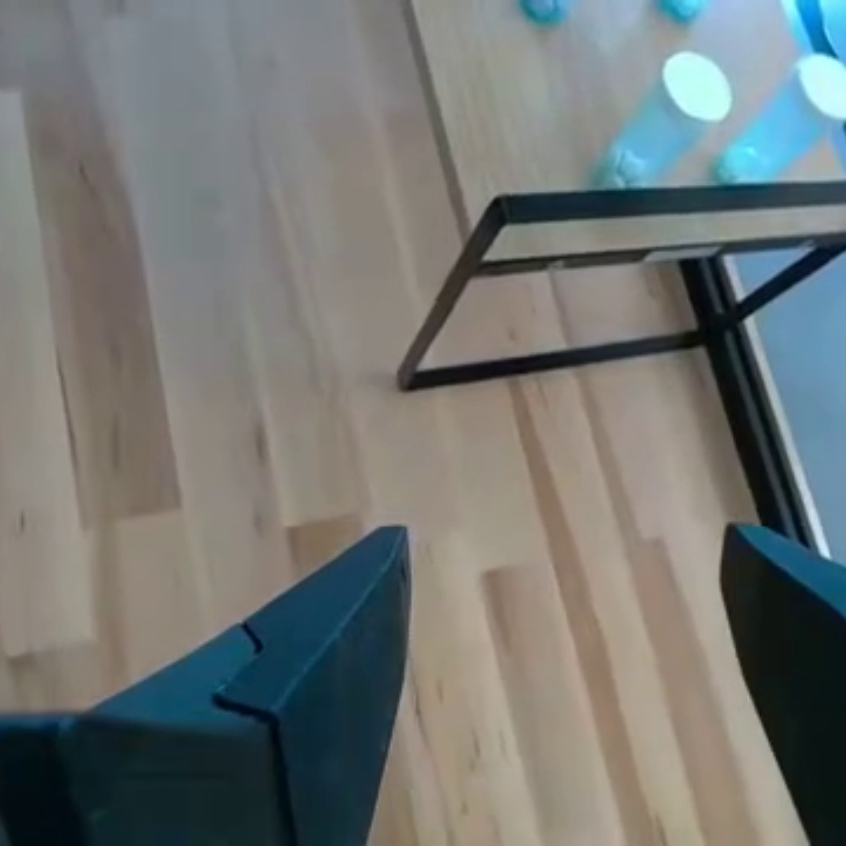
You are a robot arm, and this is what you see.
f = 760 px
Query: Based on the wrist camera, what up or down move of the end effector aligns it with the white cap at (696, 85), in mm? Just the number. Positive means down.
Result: -72
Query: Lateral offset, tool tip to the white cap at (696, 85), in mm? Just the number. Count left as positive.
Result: -53
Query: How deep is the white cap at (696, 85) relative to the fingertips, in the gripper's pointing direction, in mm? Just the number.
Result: 183
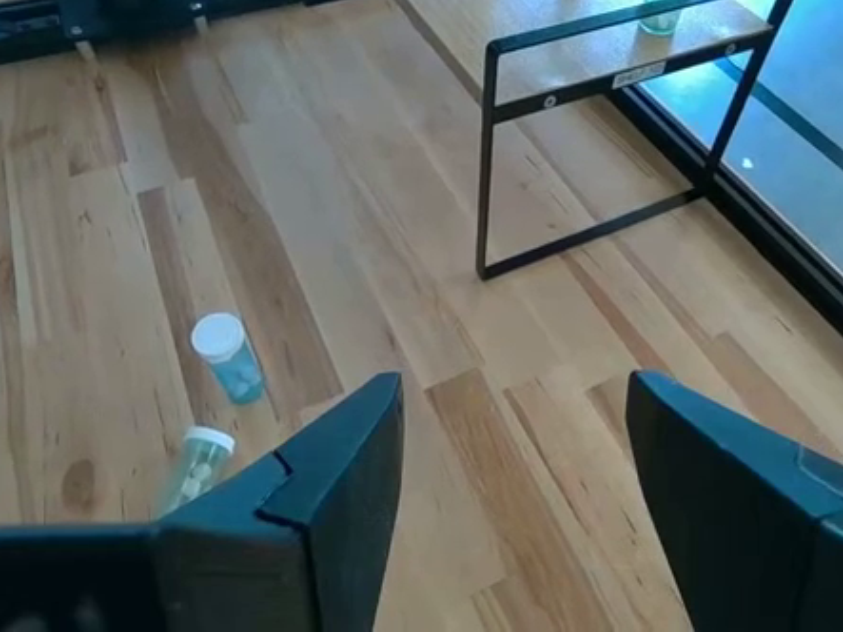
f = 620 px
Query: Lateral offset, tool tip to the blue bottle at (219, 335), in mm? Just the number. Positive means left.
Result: 143
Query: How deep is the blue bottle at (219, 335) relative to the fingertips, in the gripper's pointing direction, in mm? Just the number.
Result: 203
